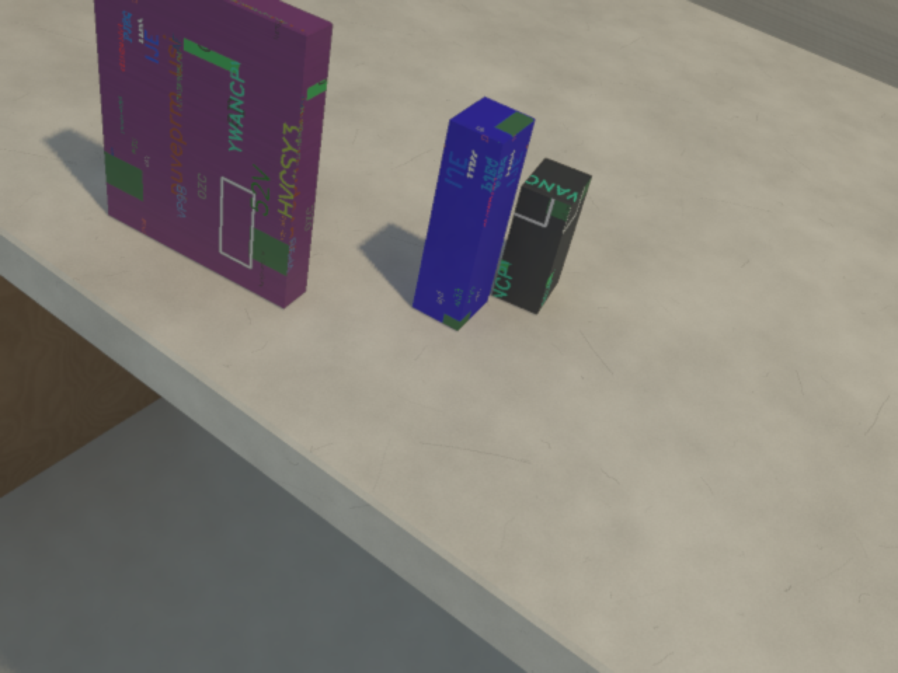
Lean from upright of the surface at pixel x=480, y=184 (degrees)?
0

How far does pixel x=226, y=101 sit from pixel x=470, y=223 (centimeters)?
11

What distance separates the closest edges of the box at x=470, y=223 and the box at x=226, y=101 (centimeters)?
5

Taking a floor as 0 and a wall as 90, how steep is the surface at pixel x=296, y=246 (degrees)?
90

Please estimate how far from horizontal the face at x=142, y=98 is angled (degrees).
90

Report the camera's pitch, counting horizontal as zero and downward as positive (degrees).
40

